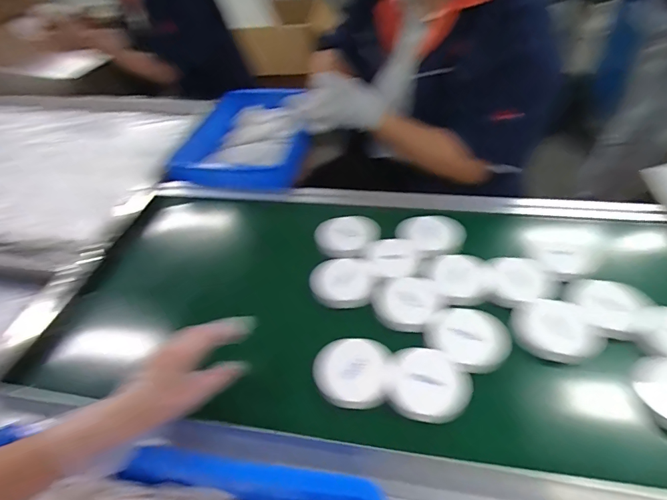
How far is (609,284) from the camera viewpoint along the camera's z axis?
511 mm

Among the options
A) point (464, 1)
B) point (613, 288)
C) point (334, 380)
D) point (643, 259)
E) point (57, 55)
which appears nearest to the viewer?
point (334, 380)

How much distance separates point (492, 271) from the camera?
53.3cm

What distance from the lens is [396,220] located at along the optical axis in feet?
2.107

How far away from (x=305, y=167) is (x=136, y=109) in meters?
0.560

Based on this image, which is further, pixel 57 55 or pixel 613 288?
pixel 57 55

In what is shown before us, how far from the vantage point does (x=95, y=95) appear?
109.3 cm

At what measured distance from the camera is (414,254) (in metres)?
0.578

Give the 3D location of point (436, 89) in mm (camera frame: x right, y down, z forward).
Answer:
(188, -295, 720)

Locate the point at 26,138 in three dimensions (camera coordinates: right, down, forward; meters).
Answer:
(-0.786, -0.286, 1.002)

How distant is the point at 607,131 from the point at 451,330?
5.004ft

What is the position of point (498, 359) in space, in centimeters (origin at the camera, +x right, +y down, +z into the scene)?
(18.8, 12.5, 44.7)

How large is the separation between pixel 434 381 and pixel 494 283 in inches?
6.67

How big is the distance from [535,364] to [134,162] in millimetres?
888

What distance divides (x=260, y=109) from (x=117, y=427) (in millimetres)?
806

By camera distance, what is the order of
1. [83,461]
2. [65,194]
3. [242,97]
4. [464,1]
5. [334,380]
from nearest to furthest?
[83,461] < [334,380] < [464,1] < [65,194] < [242,97]

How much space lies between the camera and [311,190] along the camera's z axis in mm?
726

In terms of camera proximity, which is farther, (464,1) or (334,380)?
(464,1)

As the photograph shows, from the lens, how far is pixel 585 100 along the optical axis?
7.076 feet

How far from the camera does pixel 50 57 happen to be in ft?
4.297

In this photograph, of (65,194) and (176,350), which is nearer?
(176,350)

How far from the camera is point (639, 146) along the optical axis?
1536 millimetres

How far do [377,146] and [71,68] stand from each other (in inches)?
46.40
